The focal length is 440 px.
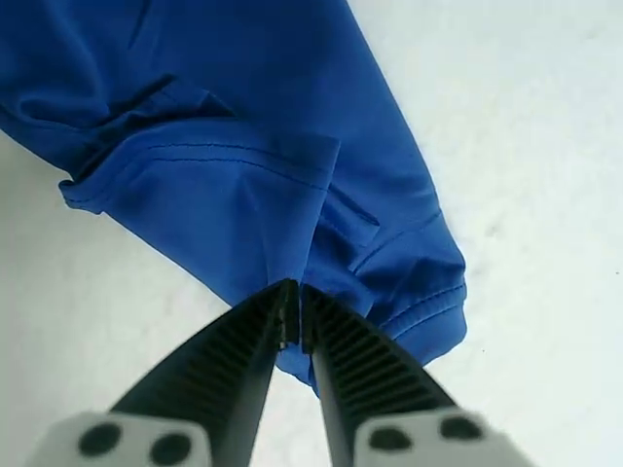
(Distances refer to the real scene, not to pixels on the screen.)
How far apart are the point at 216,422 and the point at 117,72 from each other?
14.9cm

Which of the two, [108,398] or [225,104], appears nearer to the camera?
[225,104]

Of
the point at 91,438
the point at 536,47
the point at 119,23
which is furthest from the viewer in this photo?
the point at 536,47

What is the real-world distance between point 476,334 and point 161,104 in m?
0.187

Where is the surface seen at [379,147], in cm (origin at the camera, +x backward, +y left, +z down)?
(-19.0, -2.5, -3.8)

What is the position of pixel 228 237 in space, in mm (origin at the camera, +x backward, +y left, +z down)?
(-191, 41, 2)

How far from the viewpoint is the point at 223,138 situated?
18.0cm

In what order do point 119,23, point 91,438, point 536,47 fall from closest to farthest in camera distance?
point 91,438
point 119,23
point 536,47

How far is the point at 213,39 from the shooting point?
175mm

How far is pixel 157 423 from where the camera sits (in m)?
0.075

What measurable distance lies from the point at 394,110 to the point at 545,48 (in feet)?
0.249

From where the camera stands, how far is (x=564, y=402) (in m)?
0.247

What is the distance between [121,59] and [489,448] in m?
0.179

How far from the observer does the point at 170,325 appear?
210 millimetres

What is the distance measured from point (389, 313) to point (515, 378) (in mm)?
97

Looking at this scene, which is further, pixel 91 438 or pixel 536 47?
pixel 536 47

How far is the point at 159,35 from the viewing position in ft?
0.567

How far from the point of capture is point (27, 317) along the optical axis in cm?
20.1

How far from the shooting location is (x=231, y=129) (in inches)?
7.07

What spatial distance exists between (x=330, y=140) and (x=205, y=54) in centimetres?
6.0

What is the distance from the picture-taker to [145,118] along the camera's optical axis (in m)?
0.175

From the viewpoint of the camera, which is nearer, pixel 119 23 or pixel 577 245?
pixel 119 23

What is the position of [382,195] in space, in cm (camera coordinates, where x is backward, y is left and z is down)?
(-19.3, -2.7, -1.7)
